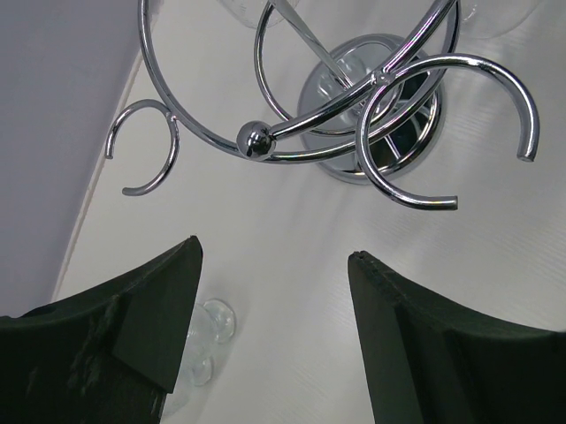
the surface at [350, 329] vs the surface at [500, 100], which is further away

the surface at [350, 329]

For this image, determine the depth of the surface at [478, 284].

12.4 in

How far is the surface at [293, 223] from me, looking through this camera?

15.4 in

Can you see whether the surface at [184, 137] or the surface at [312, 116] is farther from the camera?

the surface at [184, 137]

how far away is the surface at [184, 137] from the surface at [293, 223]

7.6 in

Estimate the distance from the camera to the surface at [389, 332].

3.6 in

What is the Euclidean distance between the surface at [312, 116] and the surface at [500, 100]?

10.9 in

